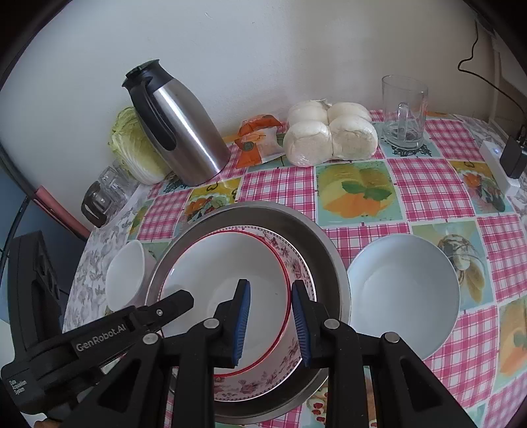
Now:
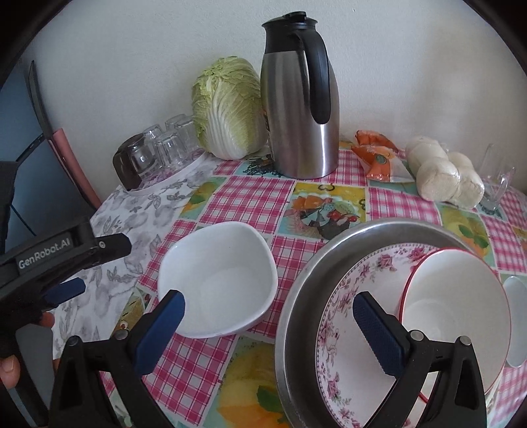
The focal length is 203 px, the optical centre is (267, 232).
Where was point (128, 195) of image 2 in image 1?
[101, 230]
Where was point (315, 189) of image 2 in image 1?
[204, 191]
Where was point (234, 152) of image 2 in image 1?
[153, 178]
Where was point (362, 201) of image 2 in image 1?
[235, 190]
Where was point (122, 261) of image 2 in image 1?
[101, 279]
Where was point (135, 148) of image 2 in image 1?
[95, 194]
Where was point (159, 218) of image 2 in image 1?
[118, 243]
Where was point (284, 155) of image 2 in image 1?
[178, 172]
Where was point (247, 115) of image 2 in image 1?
[148, 150]
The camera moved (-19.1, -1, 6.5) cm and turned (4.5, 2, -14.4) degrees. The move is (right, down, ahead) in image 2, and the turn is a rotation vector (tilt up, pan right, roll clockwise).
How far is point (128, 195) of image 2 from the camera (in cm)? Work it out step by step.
Match in image 1: (101, 230)
Lens distortion: too large to triangulate
Estimated depth ≈ 41.5 cm
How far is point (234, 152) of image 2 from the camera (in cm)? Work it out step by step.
Match in image 1: (153, 178)
Lens distortion: too large to triangulate
Estimated depth ≈ 36.3 cm
